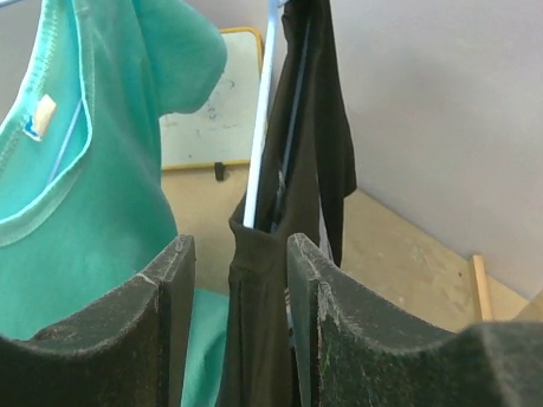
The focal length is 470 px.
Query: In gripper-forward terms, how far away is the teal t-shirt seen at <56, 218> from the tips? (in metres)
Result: Close to 0.09 m.
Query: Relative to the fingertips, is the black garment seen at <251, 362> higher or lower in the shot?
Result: The black garment seen at <251, 362> is lower in the shot.
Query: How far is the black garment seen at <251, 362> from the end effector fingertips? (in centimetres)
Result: 8 cm from the fingertips.
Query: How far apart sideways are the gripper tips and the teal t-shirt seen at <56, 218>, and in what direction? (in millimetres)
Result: 120 mm to the left, roughly.
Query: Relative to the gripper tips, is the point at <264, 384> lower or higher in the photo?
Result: The point at <264, 384> is lower in the photo.
